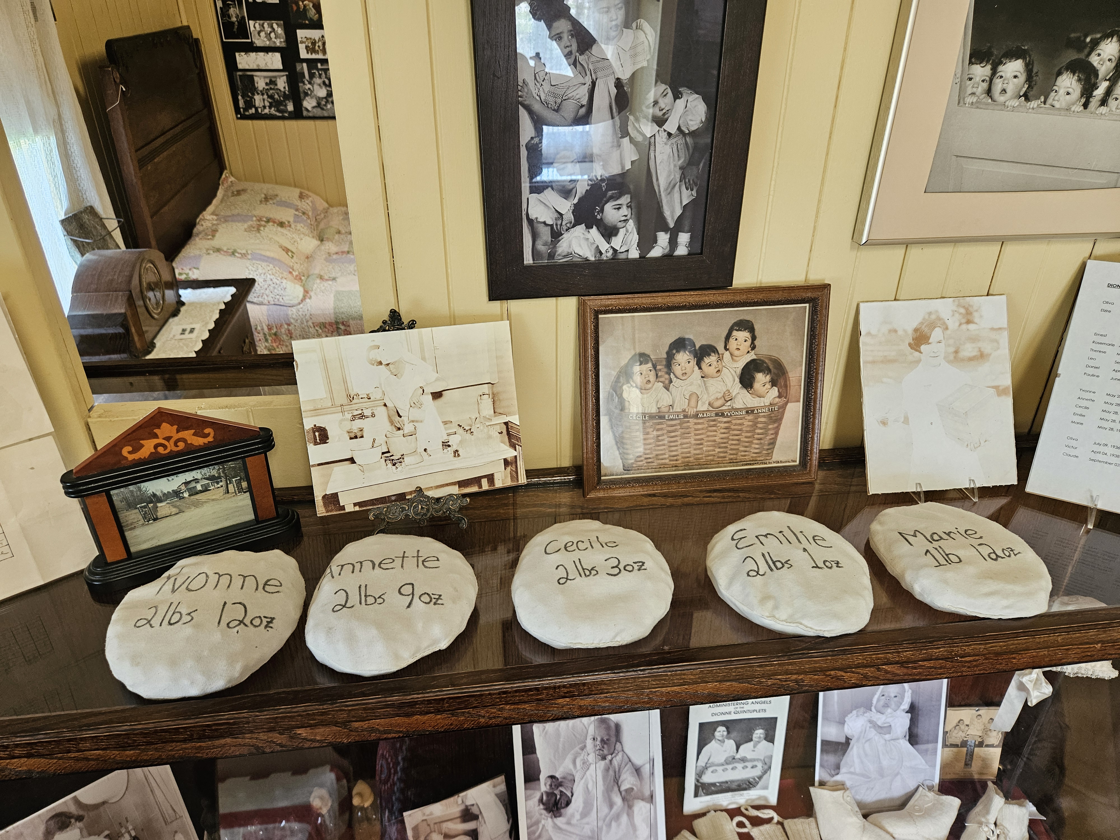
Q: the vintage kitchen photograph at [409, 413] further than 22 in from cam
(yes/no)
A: Yes
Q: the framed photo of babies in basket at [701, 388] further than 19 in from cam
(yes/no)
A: Yes
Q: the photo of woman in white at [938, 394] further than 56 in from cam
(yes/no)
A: No
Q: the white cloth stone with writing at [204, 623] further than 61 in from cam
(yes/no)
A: No
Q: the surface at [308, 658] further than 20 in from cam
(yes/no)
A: Yes
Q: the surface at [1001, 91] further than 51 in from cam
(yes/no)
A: No
